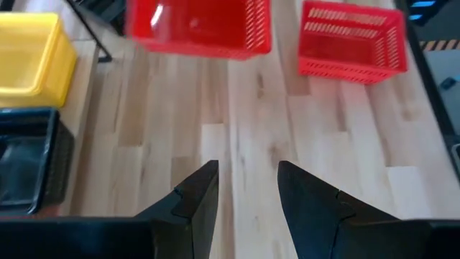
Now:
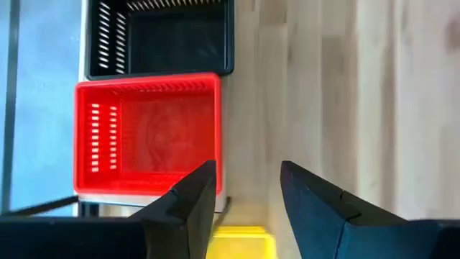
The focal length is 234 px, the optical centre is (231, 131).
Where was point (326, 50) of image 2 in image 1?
[175, 169]
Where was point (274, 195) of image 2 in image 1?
out of view
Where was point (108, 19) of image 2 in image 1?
out of view
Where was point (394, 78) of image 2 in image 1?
[232, 194]
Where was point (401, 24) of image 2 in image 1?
[236, 147]
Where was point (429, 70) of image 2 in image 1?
[259, 187]
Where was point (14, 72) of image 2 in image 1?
out of view
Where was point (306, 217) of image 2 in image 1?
on the gripper
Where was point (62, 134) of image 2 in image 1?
out of view
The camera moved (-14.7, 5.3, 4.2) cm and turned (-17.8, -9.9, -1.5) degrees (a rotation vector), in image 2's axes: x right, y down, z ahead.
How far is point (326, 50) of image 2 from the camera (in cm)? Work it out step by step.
Same point in image 1: (175, 169)
Lens distortion: small
With the camera's turn undone = (175, 169) rotated by (17.8, 9.9, 1.5) degrees = (217, 95)
Parallax in x = 217 − 326 = -109 px
Pixels from centre = 217 − 231 = -14 px
Depth = (focal length × move right − pixels from centre × move ahead) / parallax = (234 × (-14.7) − (-14) × 4.2) / (-109) = (-3439.8 − (-58.8)) / (-109) = -3381 / (-109) = 31.0 cm
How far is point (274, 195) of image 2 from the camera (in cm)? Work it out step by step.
Same point in image 1: out of view, so can't triangulate
Estimated depth ≈ 30.9 cm
